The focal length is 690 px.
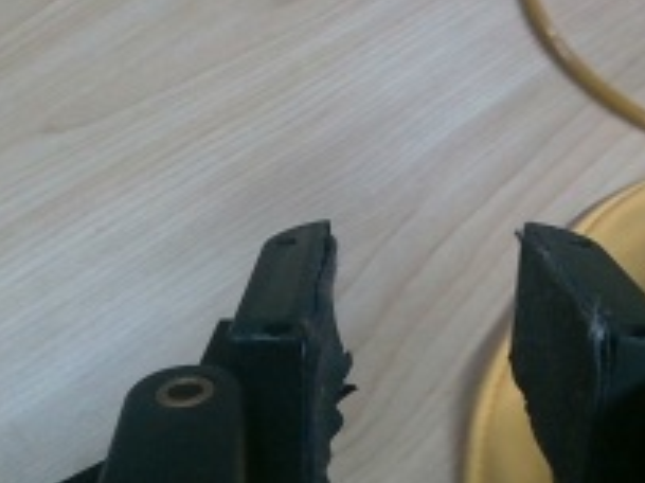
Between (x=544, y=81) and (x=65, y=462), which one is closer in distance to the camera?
(x=65, y=462)

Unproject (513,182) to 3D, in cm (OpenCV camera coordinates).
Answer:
(6.3, -1.9, 22.4)

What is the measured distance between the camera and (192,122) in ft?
0.763

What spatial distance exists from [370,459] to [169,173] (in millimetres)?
109

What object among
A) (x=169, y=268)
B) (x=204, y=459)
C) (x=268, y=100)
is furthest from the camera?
(x=268, y=100)

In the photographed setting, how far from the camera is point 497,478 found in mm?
184

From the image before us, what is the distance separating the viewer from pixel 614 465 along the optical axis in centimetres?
7.5

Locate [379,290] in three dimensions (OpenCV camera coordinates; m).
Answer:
(0.018, 0.015, 0.210)

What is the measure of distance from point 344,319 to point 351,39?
102 millimetres

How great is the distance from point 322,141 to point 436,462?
108 mm

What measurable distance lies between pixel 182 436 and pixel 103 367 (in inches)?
5.70

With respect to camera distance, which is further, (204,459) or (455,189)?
(455,189)

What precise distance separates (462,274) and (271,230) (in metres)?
0.061

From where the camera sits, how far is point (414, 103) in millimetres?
235

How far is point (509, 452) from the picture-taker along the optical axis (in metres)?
0.186

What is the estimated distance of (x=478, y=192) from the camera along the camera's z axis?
222 millimetres

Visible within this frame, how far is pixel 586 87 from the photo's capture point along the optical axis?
0.236 metres

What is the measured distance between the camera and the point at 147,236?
0.217m

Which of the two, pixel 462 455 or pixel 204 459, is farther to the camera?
pixel 462 455

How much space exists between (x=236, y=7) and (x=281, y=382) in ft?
0.659

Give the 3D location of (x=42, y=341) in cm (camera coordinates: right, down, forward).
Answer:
(-8.1, 2.9, 20.4)

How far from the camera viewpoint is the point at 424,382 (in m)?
0.199

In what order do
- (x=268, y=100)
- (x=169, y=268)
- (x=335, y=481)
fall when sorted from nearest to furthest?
(x=335, y=481), (x=169, y=268), (x=268, y=100)
